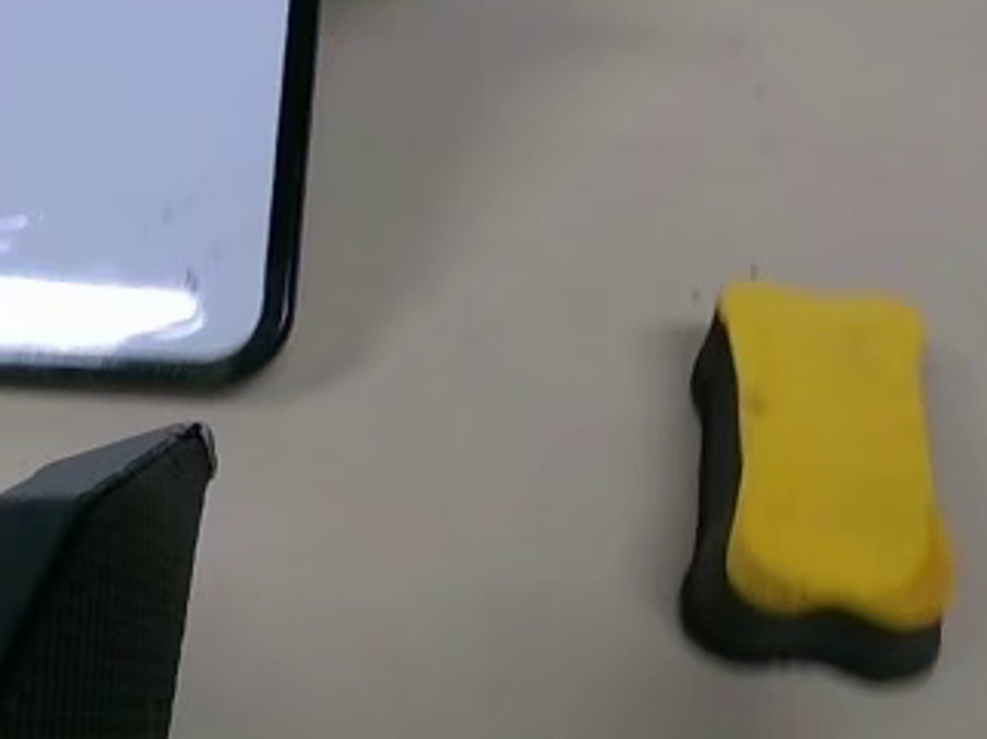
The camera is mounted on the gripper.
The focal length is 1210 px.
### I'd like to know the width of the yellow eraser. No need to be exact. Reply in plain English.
Something like 3 cm.

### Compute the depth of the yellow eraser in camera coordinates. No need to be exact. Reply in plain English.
The depth is 17 cm.

